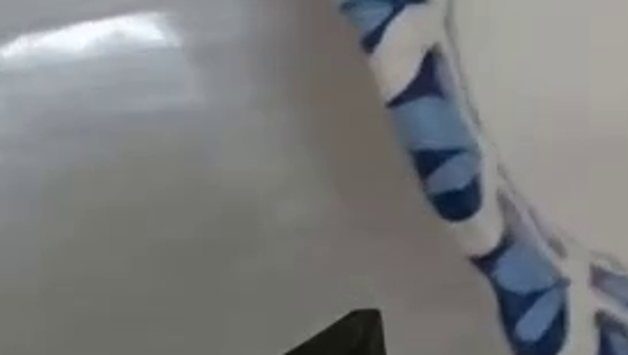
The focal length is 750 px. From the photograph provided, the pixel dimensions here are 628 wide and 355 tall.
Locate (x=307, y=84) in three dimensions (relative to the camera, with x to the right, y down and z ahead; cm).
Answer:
(-0.1, -2.0, 16.6)

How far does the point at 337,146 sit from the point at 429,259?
33mm

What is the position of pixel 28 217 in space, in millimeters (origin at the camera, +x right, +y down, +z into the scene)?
(-51, 8, 153)

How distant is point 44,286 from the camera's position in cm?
15.3

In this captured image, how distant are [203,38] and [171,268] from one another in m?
0.047

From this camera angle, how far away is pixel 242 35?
0.163 m

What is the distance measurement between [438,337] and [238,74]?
7.2 cm

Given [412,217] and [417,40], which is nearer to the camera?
[417,40]

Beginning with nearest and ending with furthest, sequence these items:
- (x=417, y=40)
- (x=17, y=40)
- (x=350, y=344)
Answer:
(x=350, y=344) → (x=417, y=40) → (x=17, y=40)

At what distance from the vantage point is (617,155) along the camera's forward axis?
0.573ft

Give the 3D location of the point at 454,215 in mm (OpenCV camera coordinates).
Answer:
(23, 6, 119)

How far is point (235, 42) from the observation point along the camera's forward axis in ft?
0.533

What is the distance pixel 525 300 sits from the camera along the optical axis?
0.395 ft

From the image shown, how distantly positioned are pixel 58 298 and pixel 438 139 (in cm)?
8.2

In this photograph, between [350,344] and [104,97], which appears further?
[104,97]

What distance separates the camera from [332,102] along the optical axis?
167 mm

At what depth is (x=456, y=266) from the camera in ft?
0.562

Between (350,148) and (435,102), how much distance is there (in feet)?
0.171

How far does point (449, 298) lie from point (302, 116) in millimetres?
53

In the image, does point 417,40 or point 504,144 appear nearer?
point 417,40

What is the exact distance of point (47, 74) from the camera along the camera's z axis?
0.506ft

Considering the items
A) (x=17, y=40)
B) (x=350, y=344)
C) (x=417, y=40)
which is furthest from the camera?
(x=17, y=40)

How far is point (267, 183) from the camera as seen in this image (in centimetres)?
16.4
